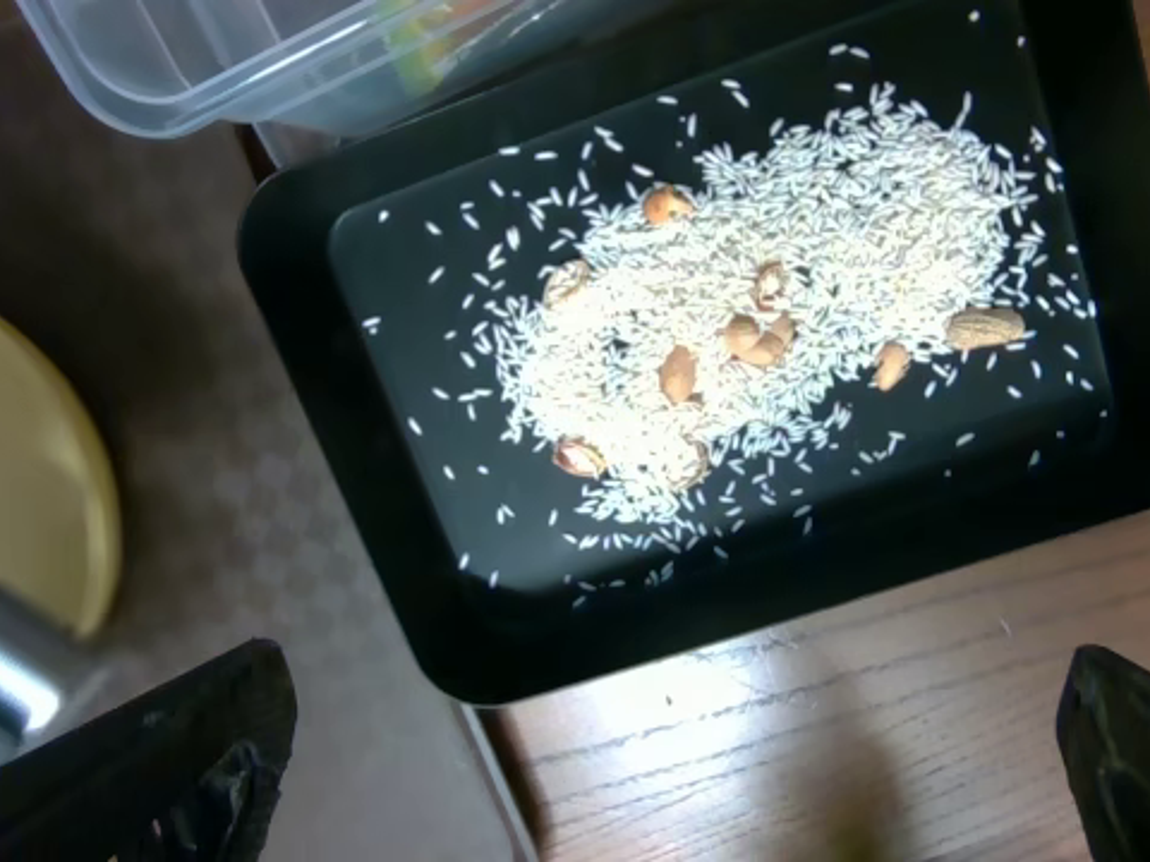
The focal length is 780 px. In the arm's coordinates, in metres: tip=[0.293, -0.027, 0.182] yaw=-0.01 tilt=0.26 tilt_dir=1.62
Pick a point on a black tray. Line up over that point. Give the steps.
Black tray: at (952, 504)
Where the gripper would land: (677, 433)
Gap right in the image ~ 0.102 m
Gap up in the image ~ -0.026 m
Image right, in the arm's axes = (cos(yaw), sin(yaw)) = (cos(-0.01), sin(-0.01)) = (1.000, -0.010)
Image up, in the arm's axes = (-sin(yaw), cos(yaw)) = (0.010, 1.000)
Move = gap right * image right + gap up * image up = 0.102 * (1.000, -0.010) + (-0.026) * (0.010, 1.000) = (0.102, -0.027) m
Target = tip + move = (0.293, -0.027) + (0.102, -0.027) = (0.395, -0.054) m
Distance to move = sqrt(0.102**2 + (-0.027)**2) = 0.106 m
Lined up before the move (within 0.02 m)? 0.106 >= 0.02, so no
